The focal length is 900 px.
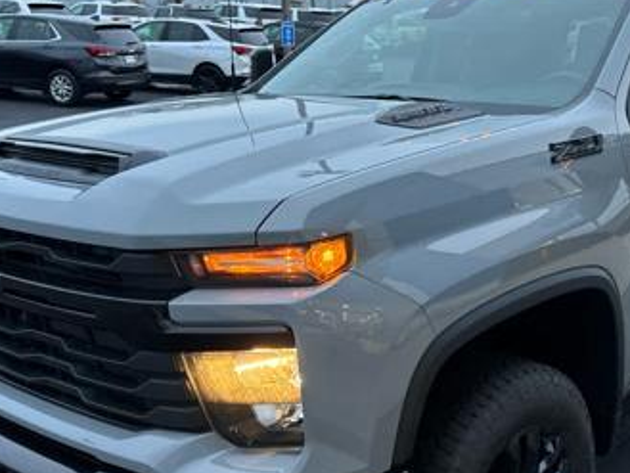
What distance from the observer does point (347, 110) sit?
9.20 feet

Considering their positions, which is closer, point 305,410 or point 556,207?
point 305,410

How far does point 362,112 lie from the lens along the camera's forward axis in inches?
108

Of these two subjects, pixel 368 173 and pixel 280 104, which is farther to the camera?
pixel 280 104

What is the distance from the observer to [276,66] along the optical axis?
3.93 meters

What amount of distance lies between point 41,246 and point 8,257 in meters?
0.17

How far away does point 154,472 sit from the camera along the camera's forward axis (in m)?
1.90

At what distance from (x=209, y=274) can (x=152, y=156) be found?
46 centimetres

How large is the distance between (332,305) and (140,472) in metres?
0.54

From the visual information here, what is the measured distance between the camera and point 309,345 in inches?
71.1

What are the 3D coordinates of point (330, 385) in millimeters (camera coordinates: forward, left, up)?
(1833, -32, -303)

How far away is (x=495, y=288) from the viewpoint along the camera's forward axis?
2091mm

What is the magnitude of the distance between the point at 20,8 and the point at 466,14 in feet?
84.4

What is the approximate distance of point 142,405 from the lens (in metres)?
1.99

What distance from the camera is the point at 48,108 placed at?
17.2m

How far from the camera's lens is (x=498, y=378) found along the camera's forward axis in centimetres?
223

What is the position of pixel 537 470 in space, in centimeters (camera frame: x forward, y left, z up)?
(239, -60, -64)

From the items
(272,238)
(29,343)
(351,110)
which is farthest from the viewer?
(351,110)

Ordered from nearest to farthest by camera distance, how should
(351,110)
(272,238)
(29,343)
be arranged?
(272,238)
(29,343)
(351,110)

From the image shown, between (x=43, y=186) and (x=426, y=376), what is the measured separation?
3.24 ft

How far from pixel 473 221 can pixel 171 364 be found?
762mm

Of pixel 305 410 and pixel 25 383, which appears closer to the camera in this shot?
pixel 305 410

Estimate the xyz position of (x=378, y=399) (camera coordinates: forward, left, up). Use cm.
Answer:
(188, -13, -34)
